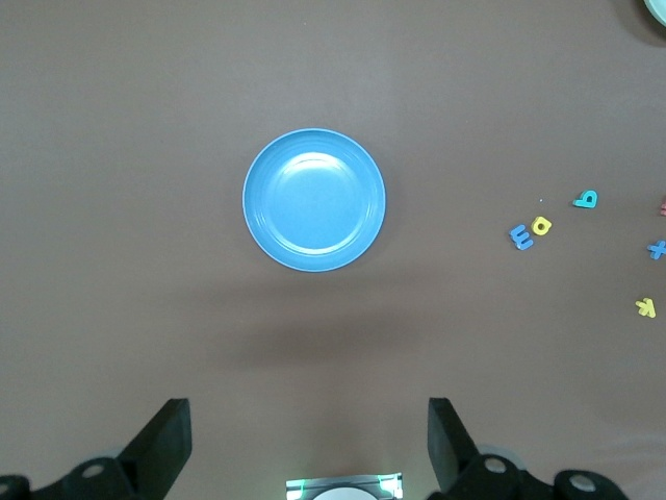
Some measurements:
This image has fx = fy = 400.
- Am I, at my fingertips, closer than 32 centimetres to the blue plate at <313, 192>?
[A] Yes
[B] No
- B
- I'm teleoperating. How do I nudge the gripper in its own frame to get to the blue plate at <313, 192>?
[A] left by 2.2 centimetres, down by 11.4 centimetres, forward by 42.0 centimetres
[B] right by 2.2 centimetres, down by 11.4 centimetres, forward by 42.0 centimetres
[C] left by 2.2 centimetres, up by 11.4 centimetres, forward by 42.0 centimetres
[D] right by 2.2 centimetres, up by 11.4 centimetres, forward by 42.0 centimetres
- C
